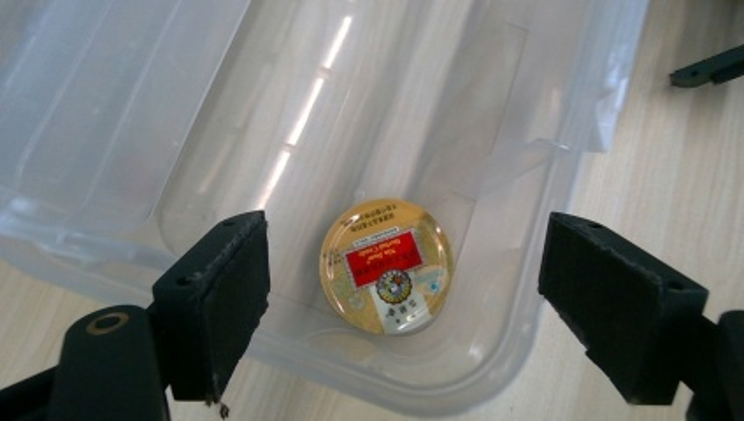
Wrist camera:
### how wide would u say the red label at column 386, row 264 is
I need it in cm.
Probably around 1.5cm.

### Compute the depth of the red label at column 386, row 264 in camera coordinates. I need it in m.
Looks like 0.199m.

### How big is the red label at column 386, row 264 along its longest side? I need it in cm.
Approximately 3.6cm.

